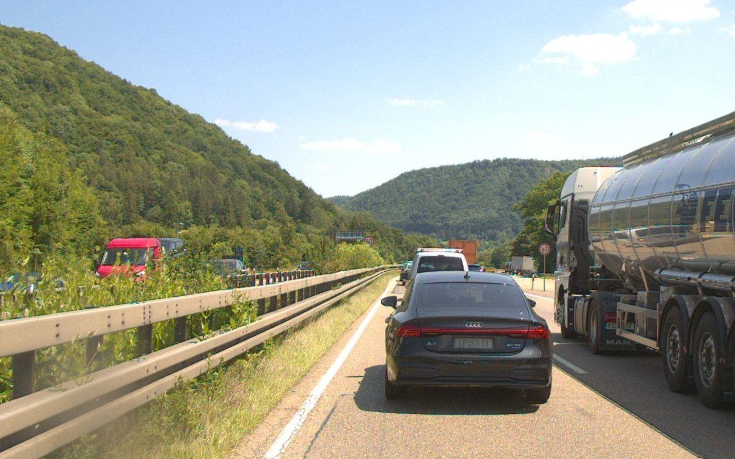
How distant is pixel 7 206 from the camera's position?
5913 centimetres

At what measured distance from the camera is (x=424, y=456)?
7.17 m

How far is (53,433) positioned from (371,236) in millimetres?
56678

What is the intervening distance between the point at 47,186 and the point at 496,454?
59.4 meters

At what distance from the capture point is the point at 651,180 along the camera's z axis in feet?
45.1

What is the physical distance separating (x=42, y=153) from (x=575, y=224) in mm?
51947

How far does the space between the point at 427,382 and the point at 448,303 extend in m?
0.81

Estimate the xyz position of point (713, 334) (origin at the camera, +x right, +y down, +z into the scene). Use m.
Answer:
(3.83, 1.11, 9.87)

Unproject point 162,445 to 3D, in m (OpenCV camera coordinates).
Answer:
(-1.49, 1.49, 6.72)

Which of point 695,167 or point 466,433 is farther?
point 695,167

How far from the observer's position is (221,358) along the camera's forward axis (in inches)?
376

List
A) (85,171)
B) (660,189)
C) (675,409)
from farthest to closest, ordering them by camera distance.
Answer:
(85,171) → (660,189) → (675,409)

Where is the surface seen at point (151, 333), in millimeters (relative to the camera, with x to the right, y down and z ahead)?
(-1987, 922, 8589)

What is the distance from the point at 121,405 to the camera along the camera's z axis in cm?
637

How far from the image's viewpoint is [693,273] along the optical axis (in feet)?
37.2

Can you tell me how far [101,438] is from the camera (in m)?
5.47

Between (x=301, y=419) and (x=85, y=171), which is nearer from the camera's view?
(x=301, y=419)

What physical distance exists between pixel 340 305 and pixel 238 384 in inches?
687

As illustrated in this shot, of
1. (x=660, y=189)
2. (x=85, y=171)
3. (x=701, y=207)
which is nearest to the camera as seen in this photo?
(x=701, y=207)

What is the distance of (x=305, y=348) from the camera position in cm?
1433

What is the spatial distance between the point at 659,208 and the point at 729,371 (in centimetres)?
372

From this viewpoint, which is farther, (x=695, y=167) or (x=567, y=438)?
(x=695, y=167)

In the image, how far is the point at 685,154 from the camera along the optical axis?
12.5 meters
